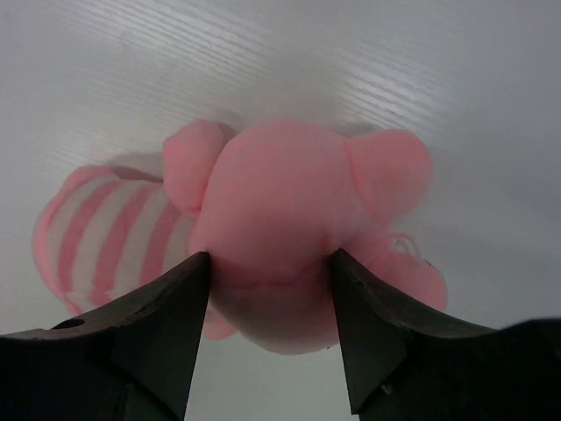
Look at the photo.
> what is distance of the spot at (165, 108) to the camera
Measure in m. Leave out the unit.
0.197
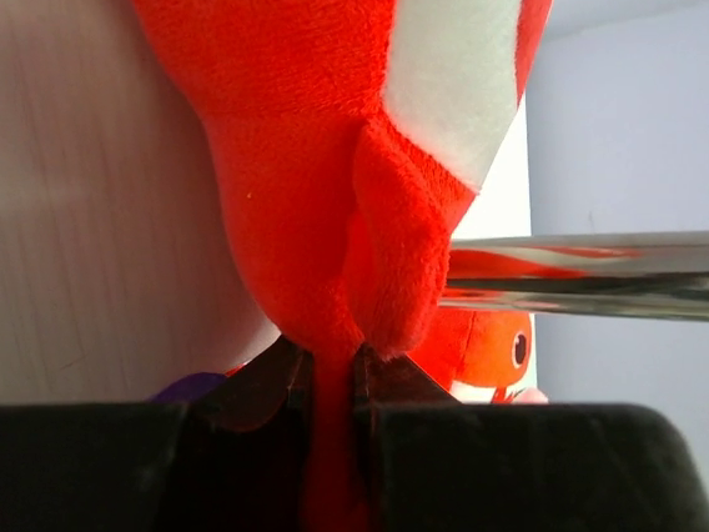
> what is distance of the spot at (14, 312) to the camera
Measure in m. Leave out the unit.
0.103
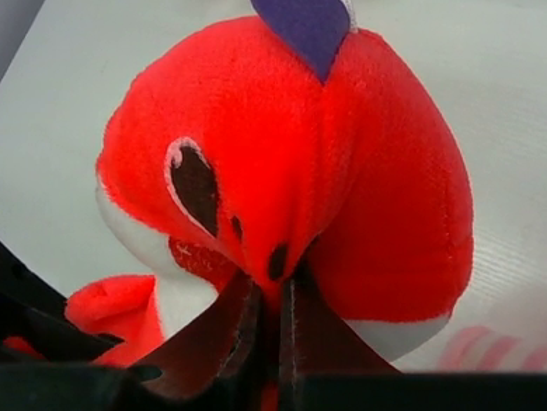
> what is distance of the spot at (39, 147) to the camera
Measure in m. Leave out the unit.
0.678
